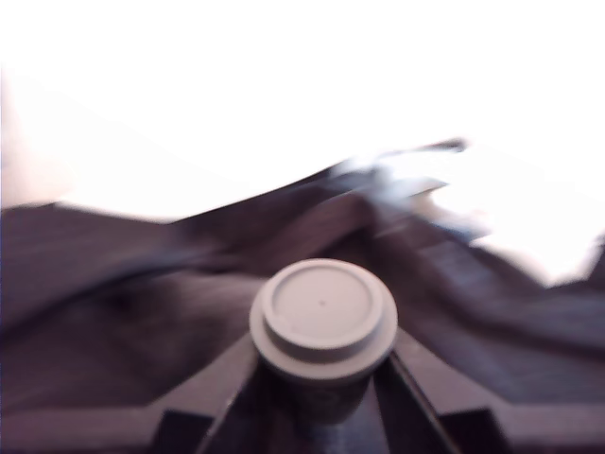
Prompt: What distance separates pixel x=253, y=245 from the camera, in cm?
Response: Roughly 37.6 centimeters.

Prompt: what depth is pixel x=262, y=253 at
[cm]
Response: Roughly 37.0 centimeters.

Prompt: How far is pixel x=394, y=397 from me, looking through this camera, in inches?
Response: 4.0 inches from the camera.

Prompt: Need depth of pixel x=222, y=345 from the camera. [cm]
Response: Looks like 29.2 centimeters.

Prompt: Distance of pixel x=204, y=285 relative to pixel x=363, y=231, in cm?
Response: roughly 14.4 centimeters

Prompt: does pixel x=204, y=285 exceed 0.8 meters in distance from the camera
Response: no

